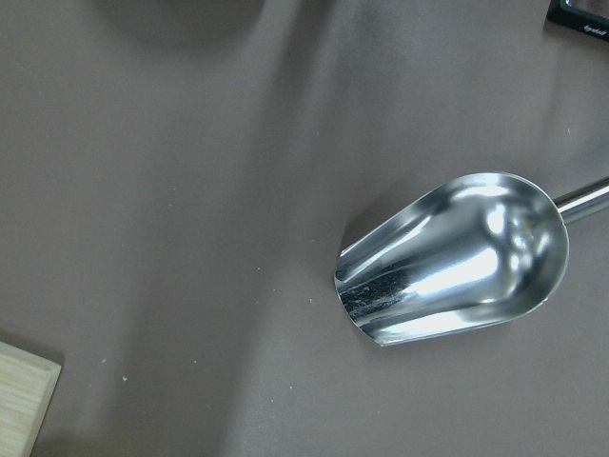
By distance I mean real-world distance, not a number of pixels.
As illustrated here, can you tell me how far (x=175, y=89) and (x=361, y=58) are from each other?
0.448ft

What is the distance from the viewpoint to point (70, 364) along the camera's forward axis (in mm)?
313

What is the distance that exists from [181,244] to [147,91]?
11.3 cm

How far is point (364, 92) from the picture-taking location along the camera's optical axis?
0.320 meters

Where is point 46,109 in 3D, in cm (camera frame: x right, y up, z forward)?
(-18.7, 8.5, 31.7)

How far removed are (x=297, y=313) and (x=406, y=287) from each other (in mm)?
79

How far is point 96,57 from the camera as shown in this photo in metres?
0.318

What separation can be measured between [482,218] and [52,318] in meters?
0.309

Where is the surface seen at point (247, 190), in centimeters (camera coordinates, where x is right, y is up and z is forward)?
(-4.2, 2.6, 31.7)

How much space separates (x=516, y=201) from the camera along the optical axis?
289mm

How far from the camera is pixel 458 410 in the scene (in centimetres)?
31.4

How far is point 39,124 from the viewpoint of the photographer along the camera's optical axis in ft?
1.039

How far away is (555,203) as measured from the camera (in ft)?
0.930

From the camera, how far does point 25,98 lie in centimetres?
31.7

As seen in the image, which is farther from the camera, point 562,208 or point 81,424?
point 81,424

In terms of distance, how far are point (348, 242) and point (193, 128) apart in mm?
139

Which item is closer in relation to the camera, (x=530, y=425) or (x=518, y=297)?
(x=518, y=297)

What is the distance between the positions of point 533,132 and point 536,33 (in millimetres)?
73

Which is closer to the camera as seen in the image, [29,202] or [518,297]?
[518,297]

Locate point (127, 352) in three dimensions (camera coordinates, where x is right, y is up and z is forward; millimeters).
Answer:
(-127, -90, 313)

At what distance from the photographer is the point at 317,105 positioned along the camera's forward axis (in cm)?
31.9
